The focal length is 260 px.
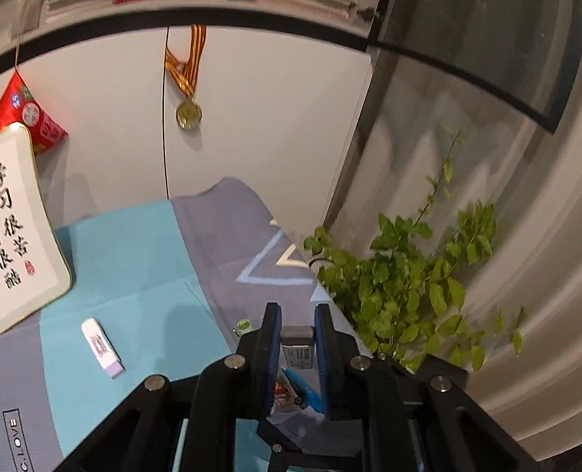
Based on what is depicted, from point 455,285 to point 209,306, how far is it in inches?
19.94

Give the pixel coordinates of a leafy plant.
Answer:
[407, 283]

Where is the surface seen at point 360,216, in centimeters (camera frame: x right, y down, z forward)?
(25.7, -7.1, 94.5)

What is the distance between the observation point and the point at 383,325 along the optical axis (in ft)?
1.61

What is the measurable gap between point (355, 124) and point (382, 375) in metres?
0.77

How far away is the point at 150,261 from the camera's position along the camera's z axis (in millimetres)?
337

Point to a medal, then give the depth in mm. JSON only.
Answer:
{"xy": [188, 114], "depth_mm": 488}

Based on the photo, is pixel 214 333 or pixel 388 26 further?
pixel 388 26

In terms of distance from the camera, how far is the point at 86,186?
478 mm

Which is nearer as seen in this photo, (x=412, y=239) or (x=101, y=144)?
(x=101, y=144)

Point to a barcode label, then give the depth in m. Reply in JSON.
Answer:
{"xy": [298, 349], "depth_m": 0.110}

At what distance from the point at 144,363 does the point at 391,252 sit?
1.635 ft

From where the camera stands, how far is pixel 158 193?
0.60m

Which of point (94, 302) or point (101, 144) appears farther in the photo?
point (101, 144)

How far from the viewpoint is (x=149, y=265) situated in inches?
13.03

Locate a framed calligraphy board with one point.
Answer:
(4, 231)

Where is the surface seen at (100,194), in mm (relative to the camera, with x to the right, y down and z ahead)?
(-465, -106, 512)

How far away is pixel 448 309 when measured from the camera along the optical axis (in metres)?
0.54

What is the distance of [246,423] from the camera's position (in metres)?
0.21

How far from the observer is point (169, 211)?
0.42 meters

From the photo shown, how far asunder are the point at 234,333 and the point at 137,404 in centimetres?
24.6
